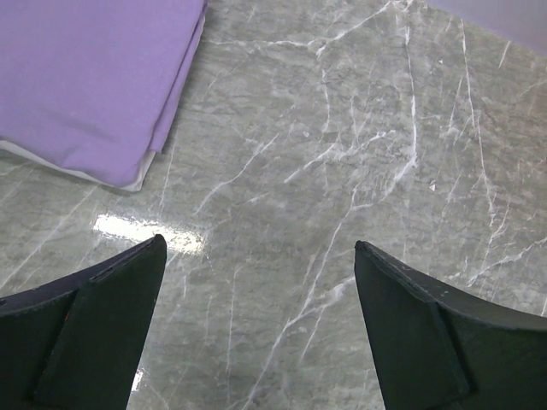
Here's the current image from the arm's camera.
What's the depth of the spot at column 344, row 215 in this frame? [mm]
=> roughly 380mm
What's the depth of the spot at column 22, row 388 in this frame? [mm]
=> roughly 68mm
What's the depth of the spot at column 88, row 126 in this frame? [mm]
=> roughly 284mm
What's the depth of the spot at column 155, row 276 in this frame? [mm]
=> roughly 137mm
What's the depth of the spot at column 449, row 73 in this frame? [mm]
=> roughly 474mm
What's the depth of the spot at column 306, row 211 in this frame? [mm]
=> roughly 368mm
